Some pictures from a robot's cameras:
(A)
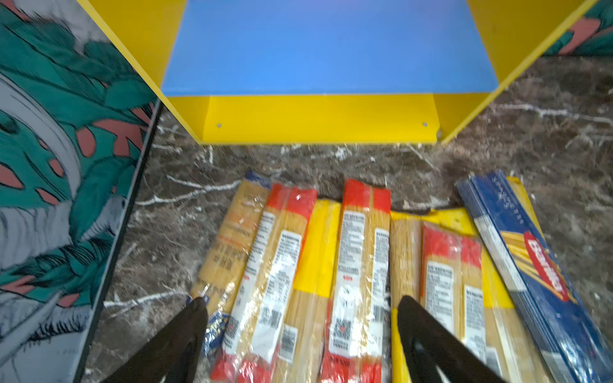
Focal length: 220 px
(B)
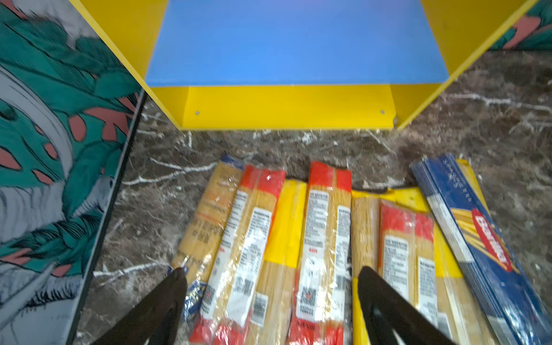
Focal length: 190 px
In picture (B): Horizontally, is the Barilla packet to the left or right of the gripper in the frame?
Right

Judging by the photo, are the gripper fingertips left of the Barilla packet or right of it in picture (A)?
Left

